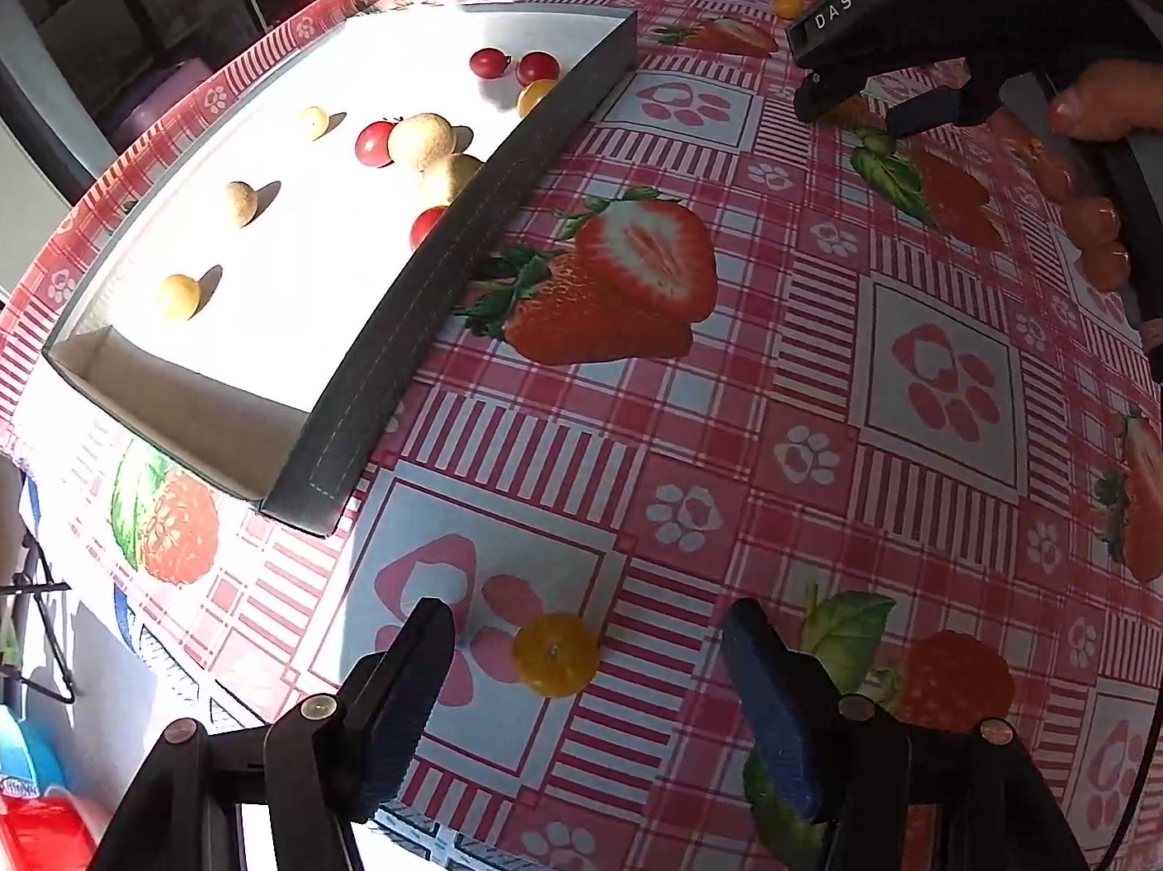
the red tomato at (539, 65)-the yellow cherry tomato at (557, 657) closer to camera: yellow cherry tomato
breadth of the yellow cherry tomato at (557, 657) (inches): 0.7
